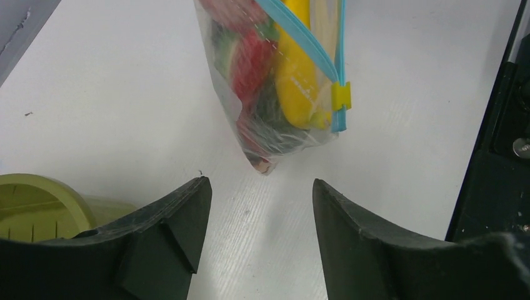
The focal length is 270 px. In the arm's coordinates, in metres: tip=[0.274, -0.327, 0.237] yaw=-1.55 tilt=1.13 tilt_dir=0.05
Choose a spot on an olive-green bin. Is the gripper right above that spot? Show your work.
Olive-green bin: pixel (47, 212)
Going straight down, the gripper lands at: (276, 205)
Error right in the image ≈ -0.299 m
Error up in the image ≈ -0.015 m
Image right, in the arm's axes = (cos(yaw), sin(yaw)) = (cos(-1.55), sin(-1.55)) = (0.021, -1.000)
Image up, in the arm's axes = (-sin(yaw), cos(yaw)) = (1.000, 0.021)
Move = error right × image right + error up × image up = -0.299 × (0.021, -1.000) + (-0.015) × (1.000, 0.021) = (-0.021, 0.299) m
Target = tip + move = (0.274, -0.327) + (-0.021, 0.299) = (0.253, -0.028) m
Length of the move = √((-0.021)² + 0.299²) = 0.300 m
Lined up (within 0.02 m)? 0.300 ≥ 0.02, so no
